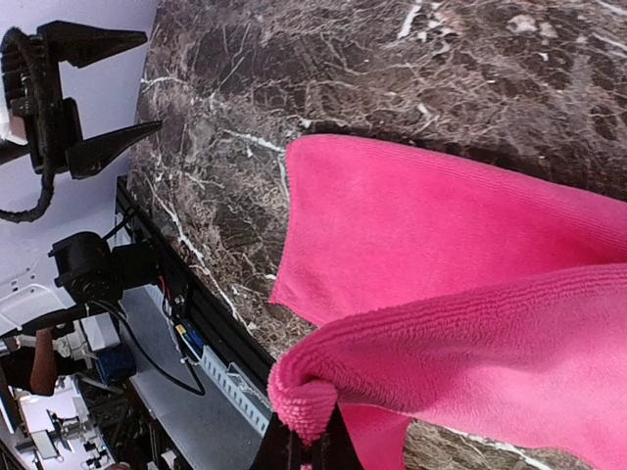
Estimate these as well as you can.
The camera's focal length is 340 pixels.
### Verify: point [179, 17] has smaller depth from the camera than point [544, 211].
no

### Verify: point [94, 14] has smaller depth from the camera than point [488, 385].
no

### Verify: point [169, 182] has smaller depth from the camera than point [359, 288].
no

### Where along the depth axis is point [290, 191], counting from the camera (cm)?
25.2 cm

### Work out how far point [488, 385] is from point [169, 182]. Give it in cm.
40.7 cm

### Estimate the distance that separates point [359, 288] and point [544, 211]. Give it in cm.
13.4 cm

